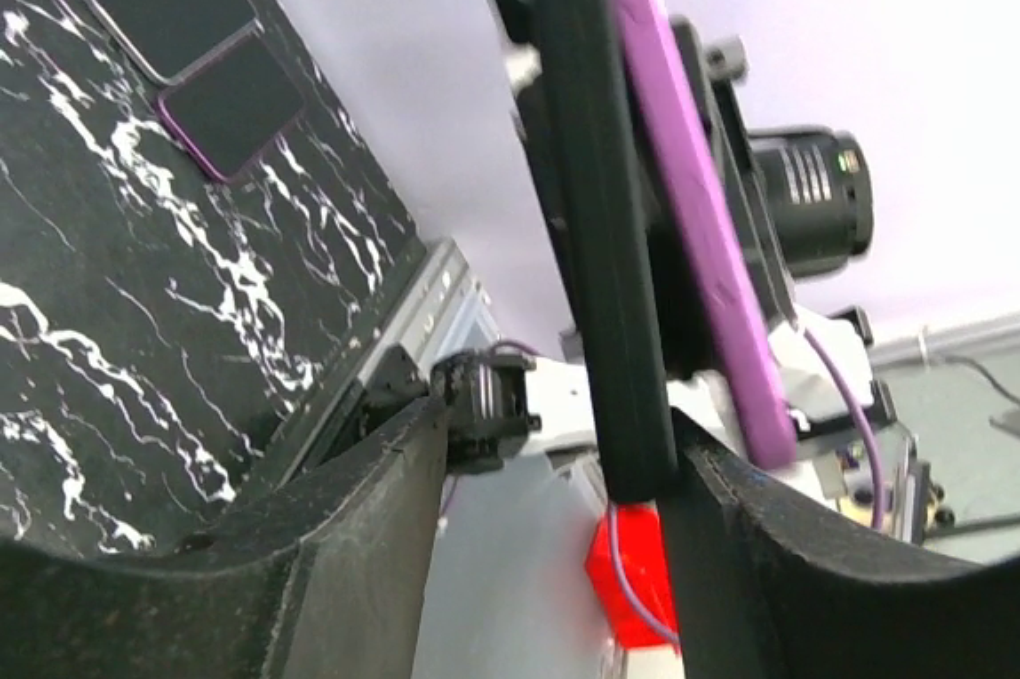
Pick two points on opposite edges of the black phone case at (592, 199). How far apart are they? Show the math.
Physical size ~ 1.2 cm
Edge pixels: (563, 204), (640, 192)
Size in the image = sqrt((640 - 563)**2 + (204 - 192)**2) = 78 px
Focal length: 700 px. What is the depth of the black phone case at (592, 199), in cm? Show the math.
Depth = focal length * physical size / size in the image = 700 * 1.2 / 78 = 10.8 cm
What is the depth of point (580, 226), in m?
0.108
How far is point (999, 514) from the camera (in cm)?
271.0
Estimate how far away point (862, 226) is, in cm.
29.0
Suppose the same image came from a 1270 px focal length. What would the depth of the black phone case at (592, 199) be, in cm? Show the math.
Depth = focal length * physical size / size in the image = 1270 * 1.2 / 78 = 19.5 cm
